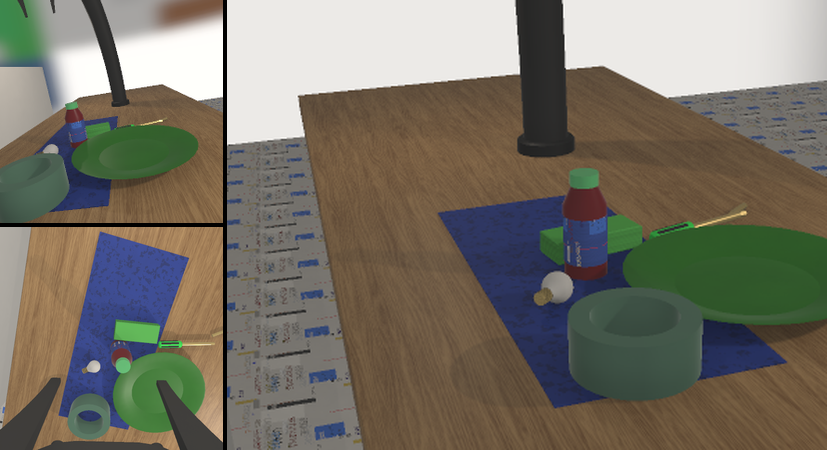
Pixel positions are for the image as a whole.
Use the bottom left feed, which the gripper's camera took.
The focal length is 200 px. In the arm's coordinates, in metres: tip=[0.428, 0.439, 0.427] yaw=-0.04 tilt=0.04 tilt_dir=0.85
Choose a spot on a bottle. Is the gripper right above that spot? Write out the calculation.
Bottle: at (121, 356)
Going straight down, the gripper lands at: (106, 306)
Error right in the picture ≈ 0.033 m
Error up in the picture ≈ -0.090 m
Picture right, in the arm's axes = (cos(yaw), sin(yaw)) = (cos(-0.04), sin(-0.04)) = (0.999, -0.040)
Picture up, in the arm's axes = (-sin(yaw), cos(yaw)) = (0.040, 0.999)
Move = error right × picture right + error up × picture up = 0.033 × (0.999, -0.040) + (-0.090) × (0.040, 0.999) = (0.029, -0.091) m
Target = tip + move = (0.428, 0.439) + (0.029, -0.091) = (0.457, 0.348) m
Distance to move = √(0.029² + (-0.091)²) = 0.096 m
Lined up (within 0.02 m)? 0.096 ≥ 0.02, so no
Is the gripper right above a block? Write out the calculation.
Block: at (136, 331)
Going straight down, the gripper lands at: (106, 306)
Error right in the picture ≈ 0.072 m
Error up in the picture ≈ -0.055 m
Picture right, in the arm's axes = (cos(yaw), sin(yaw)) = (cos(-0.04), sin(-0.04)) = (0.999, -0.040)
Picture up, in the arm's axes = (-sin(yaw), cos(yaw)) = (0.040, 0.999)
Move = error right × picture right + error up × picture up = 0.072 × (0.999, -0.040) + (-0.055) × (0.040, 0.999) = (0.070, -0.058) m
Target = tip + move = (0.428, 0.439) + (0.070, -0.058) = (0.498, 0.381) m
Distance to move = √(0.070² + (-0.058)²) = 0.091 m
Lined up (within 0.02 m)? 0.091 ≥ 0.02, so no
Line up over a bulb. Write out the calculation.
Bulb: at (92, 367)
Going straight down, the gripper lands at: (106, 306)
Error right in the picture ≈ -0.033 m
Error up in the picture ≈ -0.147 m
Picture right, in the arm's axes = (cos(yaw), sin(yaw)) = (cos(-0.04), sin(-0.04)) = (0.999, -0.040)
Picture up, in the arm's axes = (-sin(yaw), cos(yaw)) = (0.040, 0.999)
Move = error right × picture right + error up × picture up = -0.033 × (0.999, -0.040) + (-0.147) × (0.040, 0.999) = (-0.039, -0.146) m
Target = tip + move = (0.428, 0.439) + (-0.039, -0.146) = (0.389, 0.293) m
Distance to move = √((-0.039)² + (-0.146)²) = 0.151 m
Lined up before moving (within 0.02 m)? 0.151 ≥ 0.02, so no
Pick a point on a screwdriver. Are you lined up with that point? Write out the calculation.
Screwdriver: at (181, 344)
Going straight down, the gripper lands at: (106, 306)
Error right in the picture ≈ 0.187 m
Error up in the picture ≈ -0.088 m
Picture right, in the arm's axes = (cos(yaw), sin(yaw)) = (cos(-0.04), sin(-0.04)) = (0.999, -0.040)
Picture up, in the arm's axes = (-sin(yaw), cos(yaw)) = (0.040, 0.999)
Move = error right × picture right + error up × picture up = 0.187 × (0.999, -0.040) + (-0.088) × (0.040, 0.999) = (0.183, -0.095) m
Target = tip + move = (0.428, 0.439) + (0.183, -0.095) = (0.611, 0.344) m
Distance to move = √(0.183² + (-0.095)²) = 0.206 m
Lined up (within 0.02 m)? 0.206 ≥ 0.02, so no
